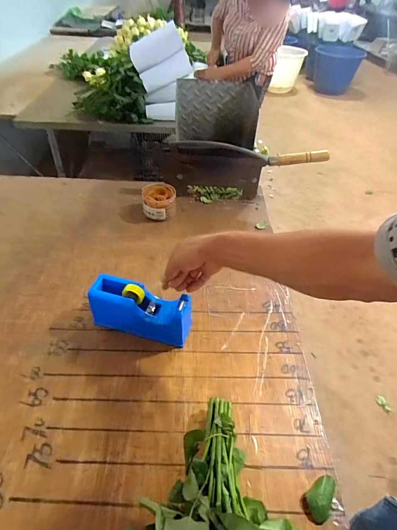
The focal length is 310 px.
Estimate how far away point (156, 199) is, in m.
0.88
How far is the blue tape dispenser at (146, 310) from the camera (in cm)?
62.6
